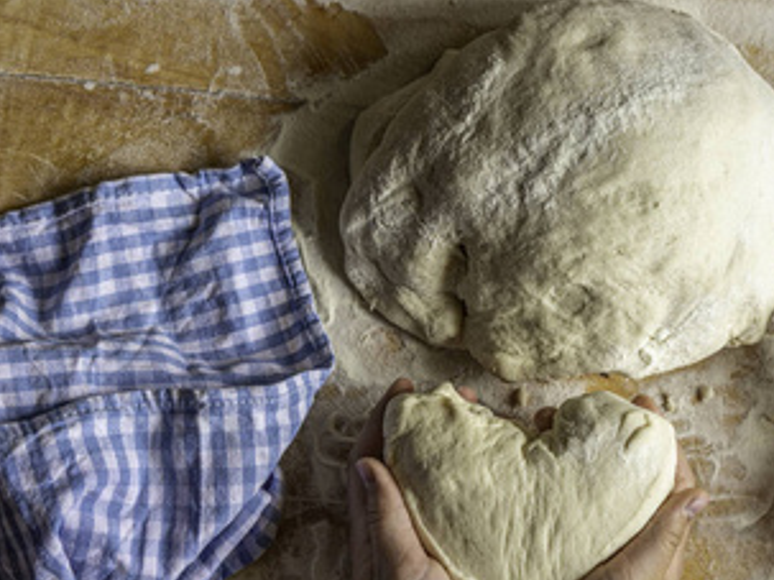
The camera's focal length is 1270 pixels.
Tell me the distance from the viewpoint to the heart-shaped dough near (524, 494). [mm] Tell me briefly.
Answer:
Depth: 564 mm.
